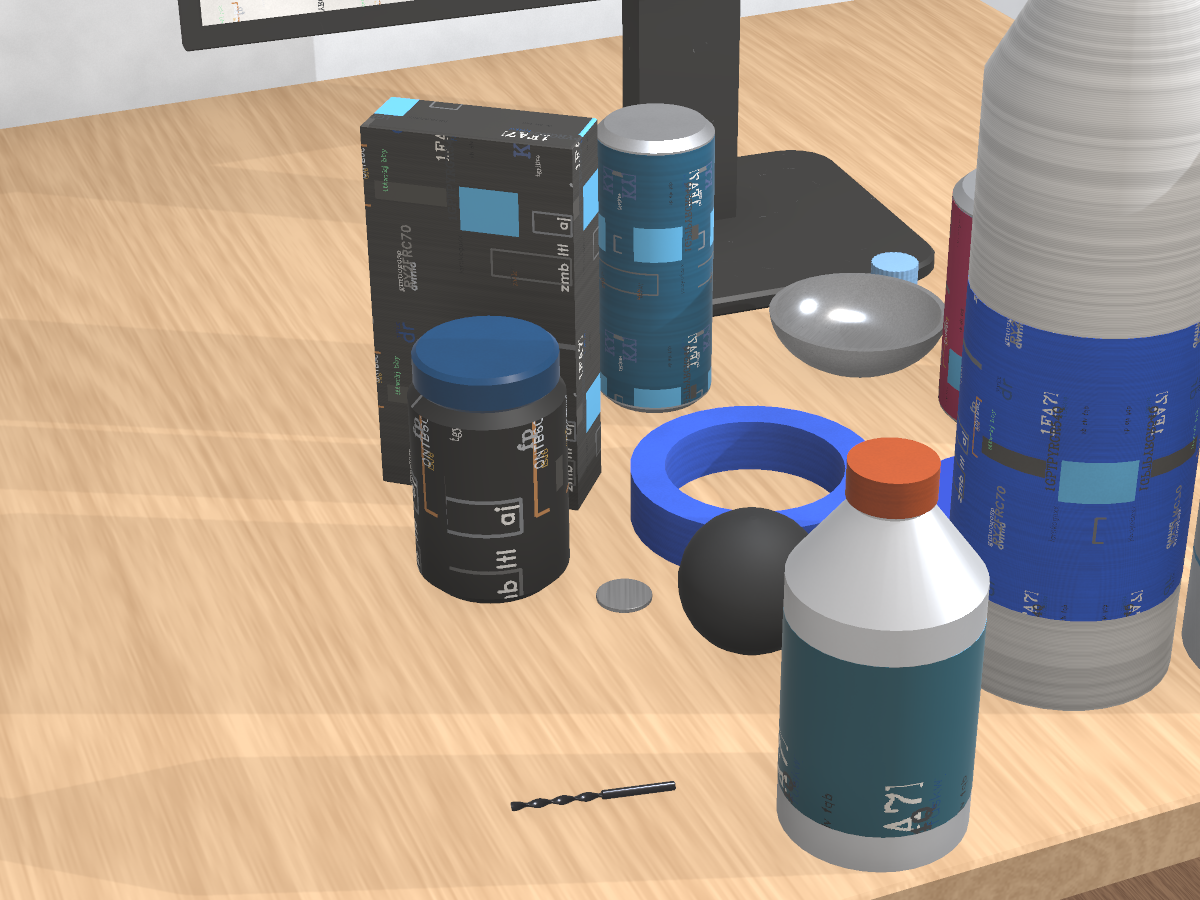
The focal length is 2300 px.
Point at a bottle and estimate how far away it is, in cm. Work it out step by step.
Location: (881, 670)
Edge pixels: (867, 871), (896, 438)
Size in the image = √((896 - 867)² + (871 - 438)²) = 434 px
Real size ≈ 15.0 cm
Depth = focal length · real size / size in the image = 2300 · 15.0 / 434 = 79.5 cm
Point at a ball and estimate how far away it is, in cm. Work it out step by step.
Location: (739, 579)
Edge pixels: (721, 648), (753, 507)
Size in the image = √((753 - 721)² + (648 - 507)²) = 145 px
Real size ≈ 5.5 cm
Depth = focal length · real size / size in the image = 2300 · 5.5 / 145 = 87.2 cm
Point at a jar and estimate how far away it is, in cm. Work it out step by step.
Location: (489, 458)
Edge pixels: (485, 316), (491, 603)
Size in the image = √((491 - 485)² + (603 - 316)²) = 287 px
Real size ≈ 11.4 cm
Depth = focal length · real size / size in the image = 2300 · 11.4 / 287 = 91.4 cm
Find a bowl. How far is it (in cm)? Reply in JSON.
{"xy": [857, 323], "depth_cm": 112.4}
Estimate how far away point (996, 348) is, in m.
0.803
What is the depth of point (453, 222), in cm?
93.3
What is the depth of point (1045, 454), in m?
0.806
